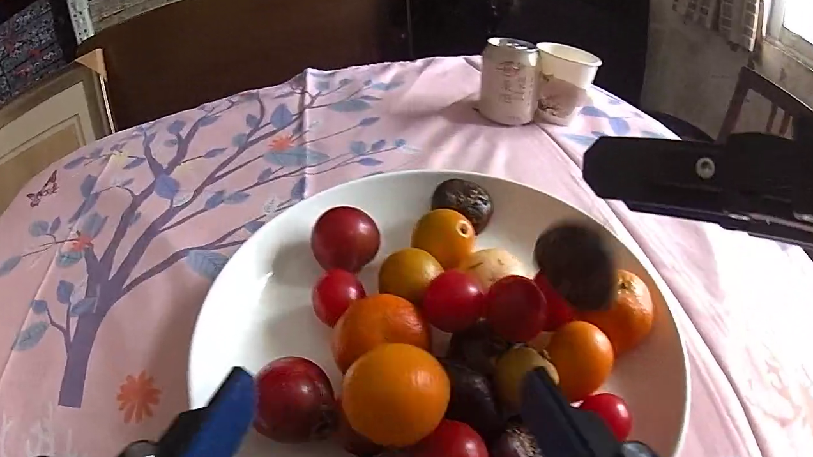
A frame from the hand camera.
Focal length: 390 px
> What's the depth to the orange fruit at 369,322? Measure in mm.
166
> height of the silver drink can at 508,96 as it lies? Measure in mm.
84
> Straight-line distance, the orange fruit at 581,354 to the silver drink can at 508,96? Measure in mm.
310
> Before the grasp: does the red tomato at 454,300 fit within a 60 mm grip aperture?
Yes
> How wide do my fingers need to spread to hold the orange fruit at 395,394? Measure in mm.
35
